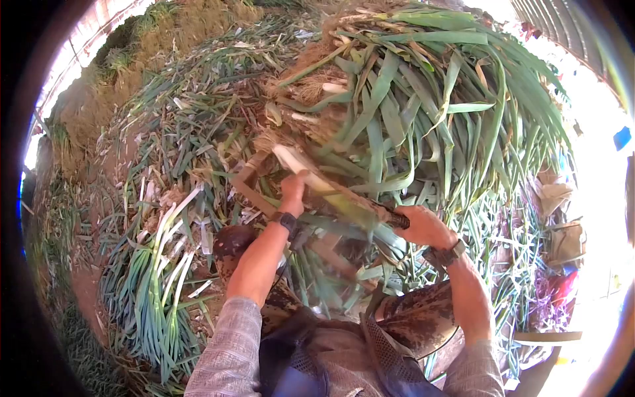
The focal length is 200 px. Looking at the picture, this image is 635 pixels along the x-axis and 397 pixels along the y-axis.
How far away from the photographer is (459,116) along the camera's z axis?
0.375m

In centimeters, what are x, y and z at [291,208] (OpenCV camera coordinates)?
(-9.6, 1.5, 47.9)

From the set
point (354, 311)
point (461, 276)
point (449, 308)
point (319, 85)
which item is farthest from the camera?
point (354, 311)

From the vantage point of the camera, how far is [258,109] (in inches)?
40.67

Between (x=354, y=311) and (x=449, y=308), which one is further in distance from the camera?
(x=354, y=311)

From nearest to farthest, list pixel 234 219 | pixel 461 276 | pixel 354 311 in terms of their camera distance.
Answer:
1. pixel 461 276
2. pixel 354 311
3. pixel 234 219

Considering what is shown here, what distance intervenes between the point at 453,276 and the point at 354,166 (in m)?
0.398

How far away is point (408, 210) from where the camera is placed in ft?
1.372

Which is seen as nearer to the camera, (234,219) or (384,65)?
(384,65)

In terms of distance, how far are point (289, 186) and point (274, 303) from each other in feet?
0.941

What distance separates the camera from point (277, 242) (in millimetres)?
403

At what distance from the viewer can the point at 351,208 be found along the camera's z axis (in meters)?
0.525

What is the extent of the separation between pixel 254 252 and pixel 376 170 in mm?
322

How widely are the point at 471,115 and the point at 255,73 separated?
4.473ft

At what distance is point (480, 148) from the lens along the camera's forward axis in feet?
1.237

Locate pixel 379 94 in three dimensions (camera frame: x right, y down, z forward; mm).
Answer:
(105, -239, 397)

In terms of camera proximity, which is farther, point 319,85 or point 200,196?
point 200,196

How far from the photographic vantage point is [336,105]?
527 mm

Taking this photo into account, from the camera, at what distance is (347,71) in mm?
463

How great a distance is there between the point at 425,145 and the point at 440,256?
26.7 cm

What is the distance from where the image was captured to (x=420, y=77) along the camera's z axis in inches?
15.32

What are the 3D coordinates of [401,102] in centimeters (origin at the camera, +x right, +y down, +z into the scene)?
(16.9, -24.4, 43.4)

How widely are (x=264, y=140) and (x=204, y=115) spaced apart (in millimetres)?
743
